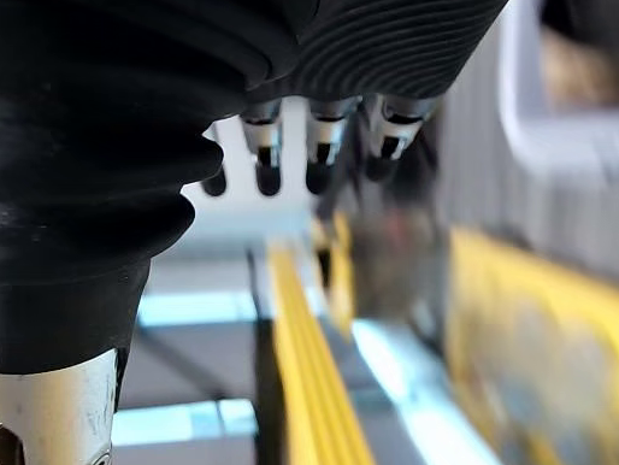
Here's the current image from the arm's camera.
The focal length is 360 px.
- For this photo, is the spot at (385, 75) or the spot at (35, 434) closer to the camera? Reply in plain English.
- The spot at (35, 434), it seems.
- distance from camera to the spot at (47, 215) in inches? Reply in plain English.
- The spot at (47, 215) sits about 1.9 in away.
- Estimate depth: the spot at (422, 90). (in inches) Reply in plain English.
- Estimated at 4.0 in.
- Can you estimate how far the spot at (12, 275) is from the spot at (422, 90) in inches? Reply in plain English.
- Looks like 3.9 in.
